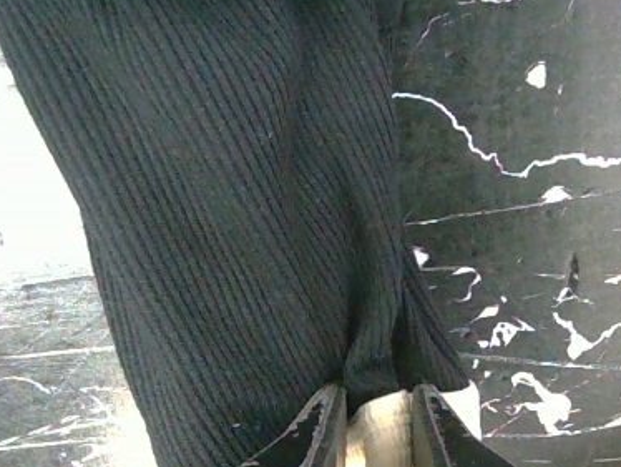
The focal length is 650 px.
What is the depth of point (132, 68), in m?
0.107
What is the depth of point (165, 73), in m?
0.106
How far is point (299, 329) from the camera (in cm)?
12.7
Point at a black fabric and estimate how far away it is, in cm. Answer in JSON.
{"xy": [196, 55], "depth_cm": 10.6}
